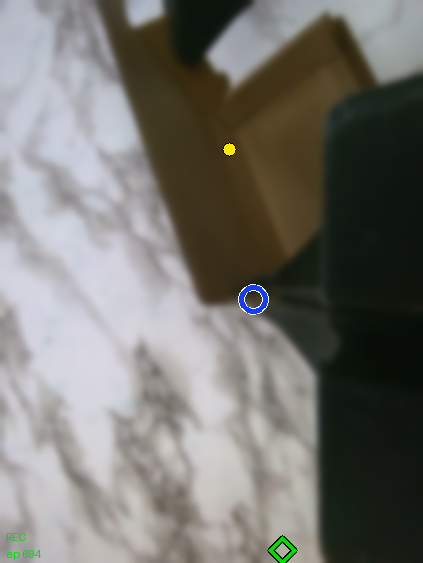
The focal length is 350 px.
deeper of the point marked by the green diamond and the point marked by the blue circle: The point marked by the green diamond.
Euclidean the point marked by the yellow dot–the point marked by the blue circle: 118 mm.
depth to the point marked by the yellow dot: 207 mm.
